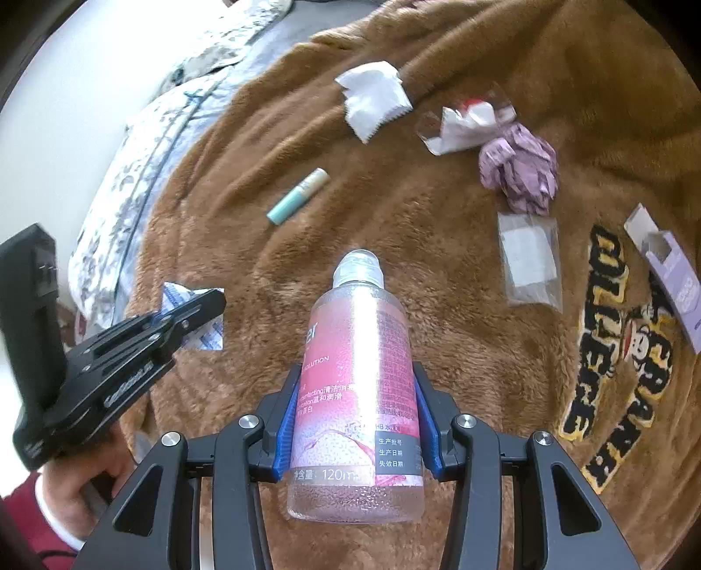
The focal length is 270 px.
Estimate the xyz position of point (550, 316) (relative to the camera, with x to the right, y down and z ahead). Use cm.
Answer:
(14.7, 1.3, 16.4)

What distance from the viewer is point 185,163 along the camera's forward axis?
0.311 meters

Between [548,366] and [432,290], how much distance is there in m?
0.109

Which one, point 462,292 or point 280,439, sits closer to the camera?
point 280,439

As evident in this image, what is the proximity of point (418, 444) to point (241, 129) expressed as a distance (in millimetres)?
423

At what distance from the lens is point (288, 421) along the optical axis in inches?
3.29

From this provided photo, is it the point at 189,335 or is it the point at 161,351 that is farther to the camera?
the point at 189,335

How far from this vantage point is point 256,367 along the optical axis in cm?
22.5

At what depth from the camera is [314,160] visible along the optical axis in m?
0.252

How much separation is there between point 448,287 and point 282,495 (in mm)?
234

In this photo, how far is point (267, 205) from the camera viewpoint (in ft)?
0.855

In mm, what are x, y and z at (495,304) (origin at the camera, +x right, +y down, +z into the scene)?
(104, 4, 181)

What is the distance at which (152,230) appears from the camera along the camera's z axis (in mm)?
287

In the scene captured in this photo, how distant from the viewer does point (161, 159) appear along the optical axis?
39.0 centimetres

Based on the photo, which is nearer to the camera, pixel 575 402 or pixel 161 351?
pixel 161 351

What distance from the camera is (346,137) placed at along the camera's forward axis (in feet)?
0.786

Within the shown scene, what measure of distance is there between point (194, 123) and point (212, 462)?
619 mm

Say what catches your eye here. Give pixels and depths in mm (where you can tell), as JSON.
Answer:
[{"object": "lilac open carton", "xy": [675, 281]}, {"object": "clear pink-labelled bottle", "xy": [357, 386]}, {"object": "crumpled purple wrapper", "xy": [522, 171], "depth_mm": 152}, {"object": "sachet", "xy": [206, 336]}, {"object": "clear plastic bag", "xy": [530, 263]}, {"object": "white torn paper", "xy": [373, 103], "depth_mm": 196}]
